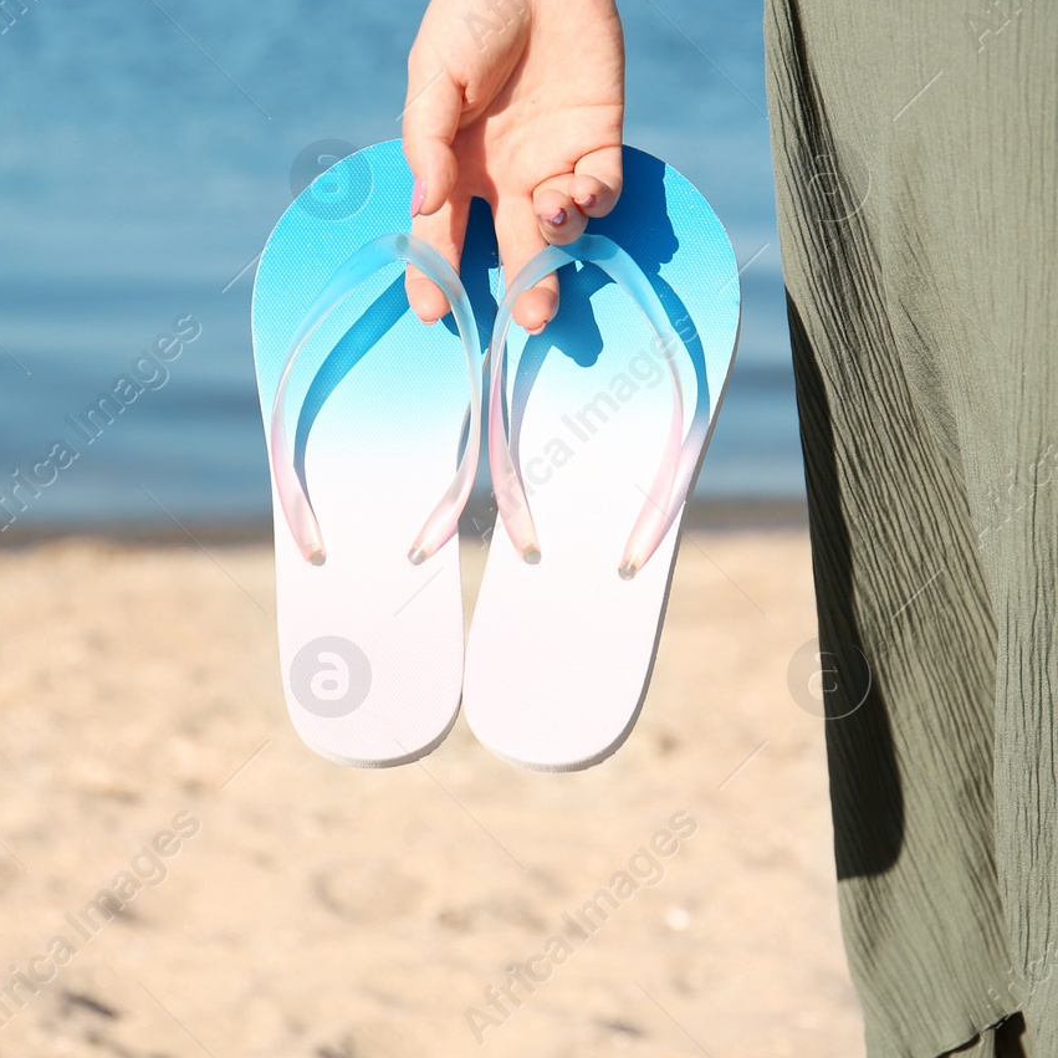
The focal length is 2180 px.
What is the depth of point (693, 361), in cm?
90.1
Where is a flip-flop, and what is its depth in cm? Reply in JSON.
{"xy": [596, 471], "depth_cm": 91.6}
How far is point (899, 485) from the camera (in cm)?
76.3
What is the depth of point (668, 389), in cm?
90.8
